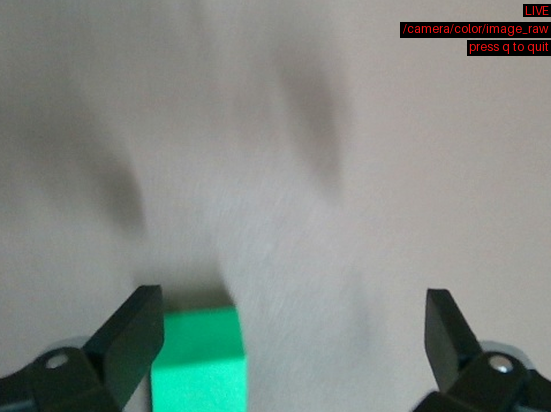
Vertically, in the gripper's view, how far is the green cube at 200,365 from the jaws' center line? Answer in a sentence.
According to the wrist camera, the green cube at 200,365 sits relative to the claw's center line at 2.1 cm down.
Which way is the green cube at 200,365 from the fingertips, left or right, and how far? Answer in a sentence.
The arm's lateral step to align the jaws with the green cube at 200,365 is 3.7 cm to the left.
